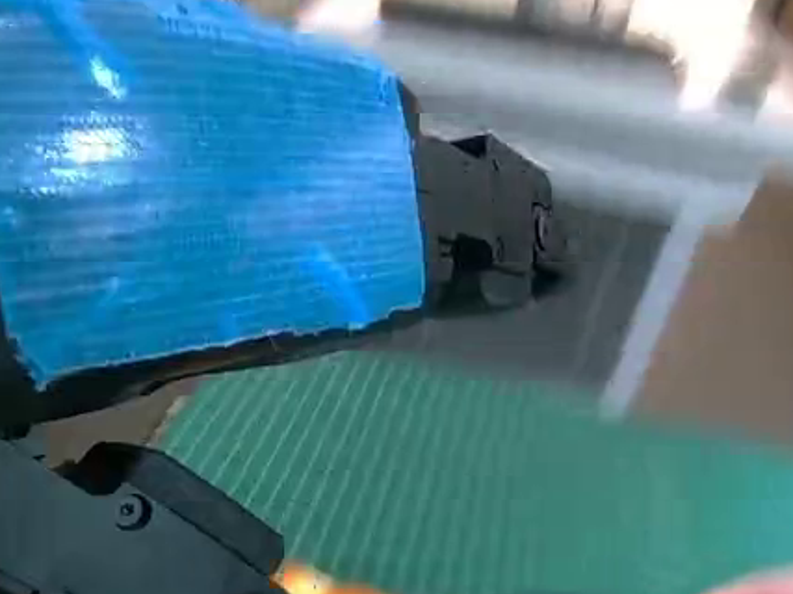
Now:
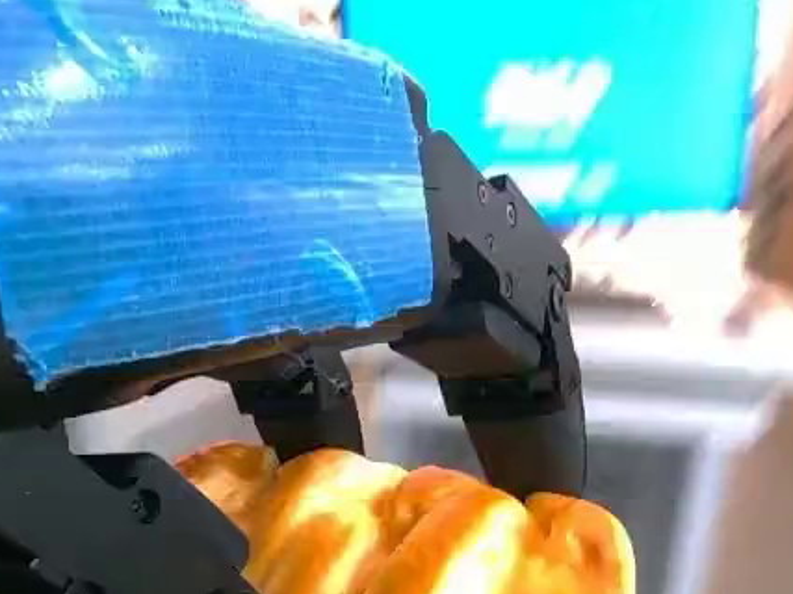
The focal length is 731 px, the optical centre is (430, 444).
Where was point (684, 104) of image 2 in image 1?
out of view
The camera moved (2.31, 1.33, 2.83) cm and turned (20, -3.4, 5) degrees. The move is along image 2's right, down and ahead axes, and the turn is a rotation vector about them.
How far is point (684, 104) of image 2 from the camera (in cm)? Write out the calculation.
In image 1: out of view, so can't triangulate
Estimated depth ~ 98.9 cm
